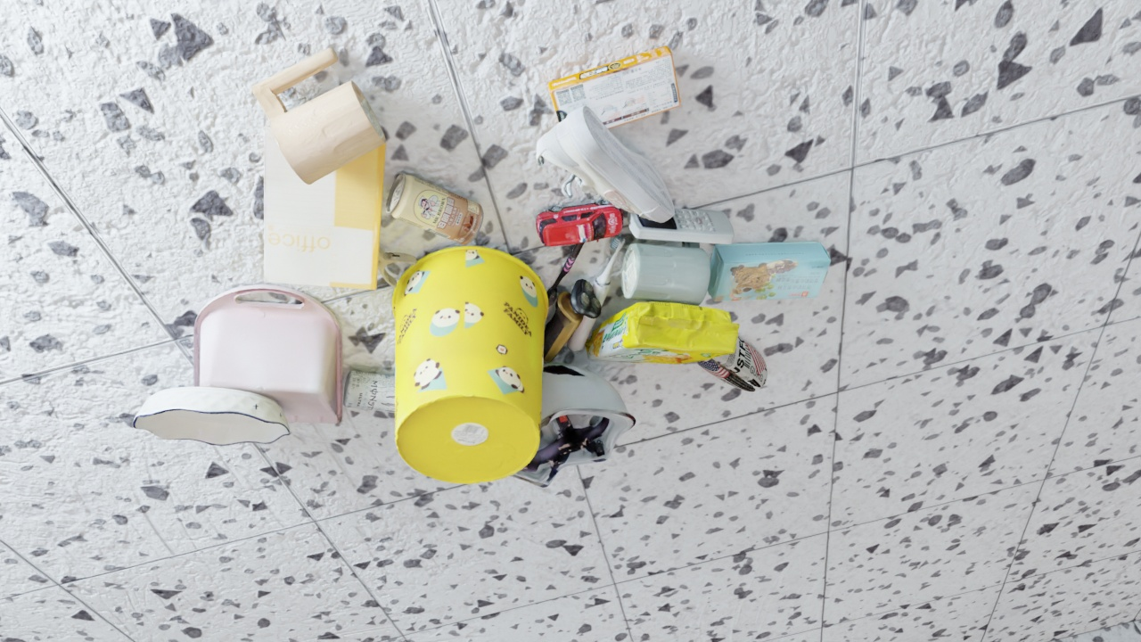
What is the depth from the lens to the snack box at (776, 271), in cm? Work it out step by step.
Edges: (710, 271), (829, 268)
True span parallel to the image plane ≈ 17.9 cm
Span in pixels = √((829 - 710)² + (271 - 268)²) = 119 px
Focal length ≈ 820 px
Depth = focal length · true span / span in pixels = 820 · 17.9 / 119 = 123.3 cm
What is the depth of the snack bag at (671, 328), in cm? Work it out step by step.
Edges: (593, 332), (738, 339)
True span parallel to the image plane ≈ 21.6 cm
Span in pixels = √((738 - 593)² + (339 - 332)²) = 145 px
Depth = focal length · true span / span in pixels = 820 · 21.6 / 145 = 122.2 cm
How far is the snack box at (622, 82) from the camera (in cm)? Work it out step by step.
Edges: (554, 111), (675, 74)
True span parallel to the image plane ≈ 15.6 cm
Span in pixels = √((675 - 554)² + (111 - 74)²) = 127 px
Depth = focal length · true span / span in pixels = 820 · 15.6 / 127 = 100.7 cm
